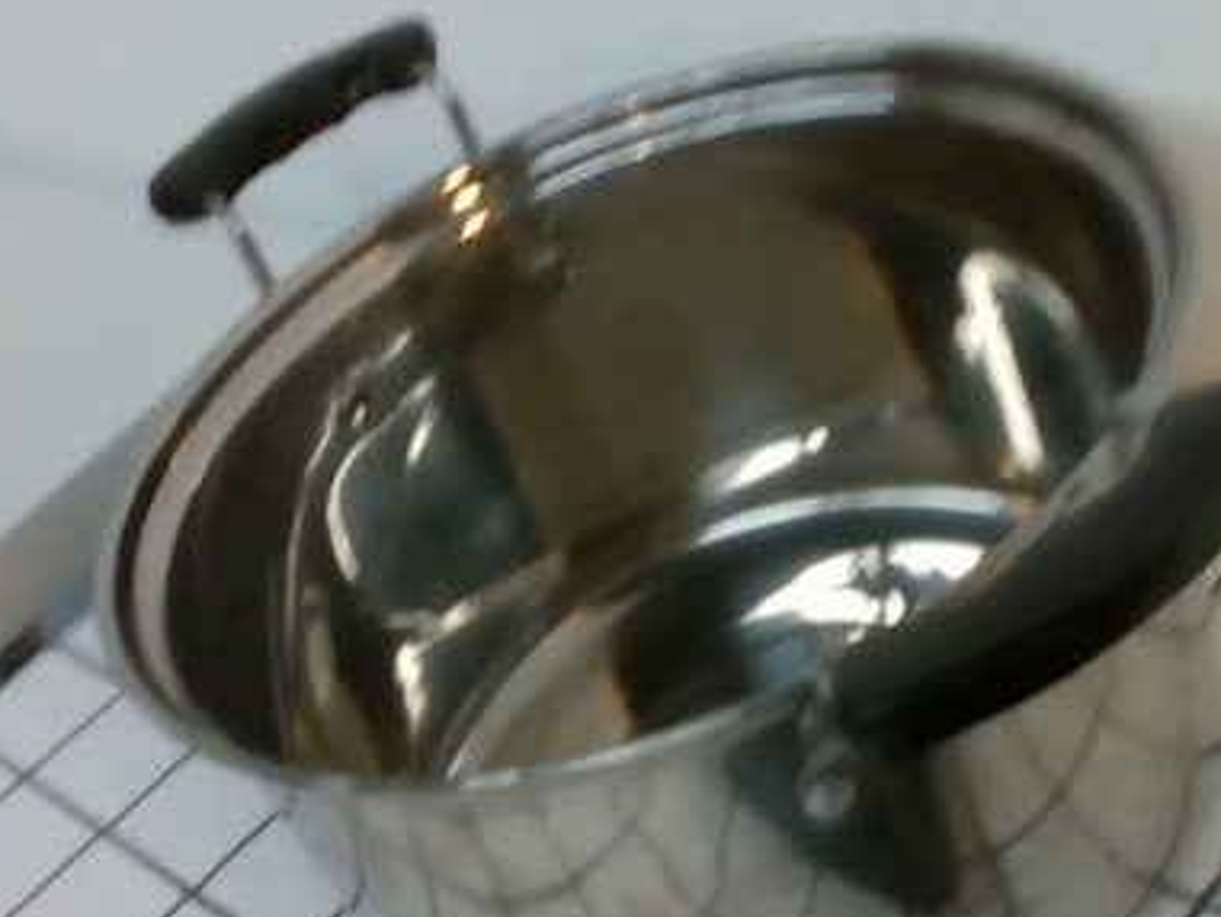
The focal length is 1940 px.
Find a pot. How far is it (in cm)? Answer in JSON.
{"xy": [681, 543], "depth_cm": 54.4}
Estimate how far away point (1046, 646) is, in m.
0.283
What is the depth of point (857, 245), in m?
0.503
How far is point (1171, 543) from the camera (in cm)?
28.6
